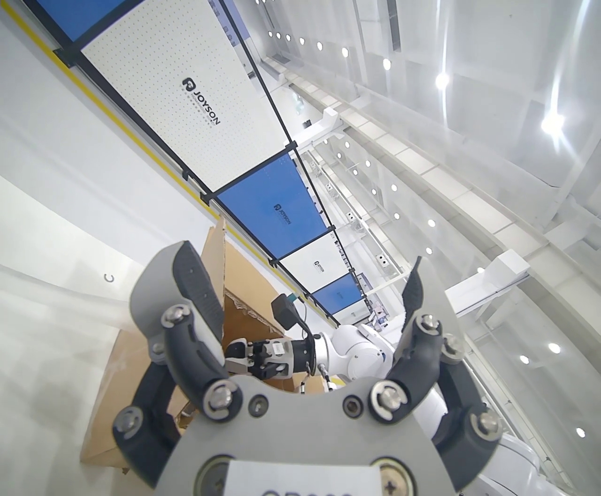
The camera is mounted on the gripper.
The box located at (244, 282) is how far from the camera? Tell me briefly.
Roughly 19.7 inches.

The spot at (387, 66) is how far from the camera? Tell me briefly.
Roughly 225.2 inches.

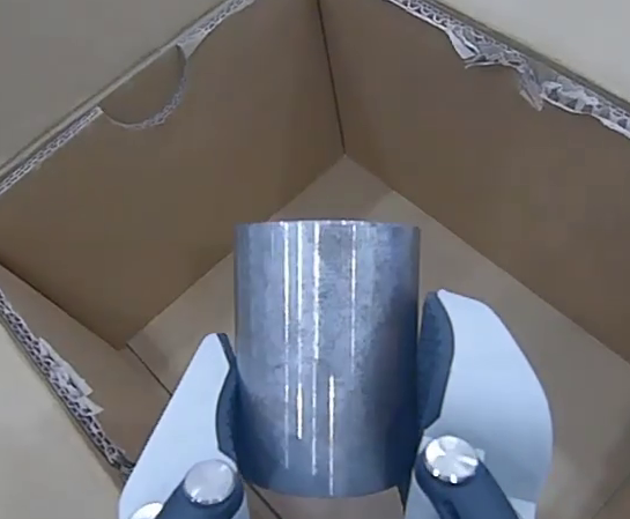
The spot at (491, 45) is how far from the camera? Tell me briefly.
Roughly 10.3 inches.

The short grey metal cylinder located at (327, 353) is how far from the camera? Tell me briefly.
Roughly 3.9 inches.

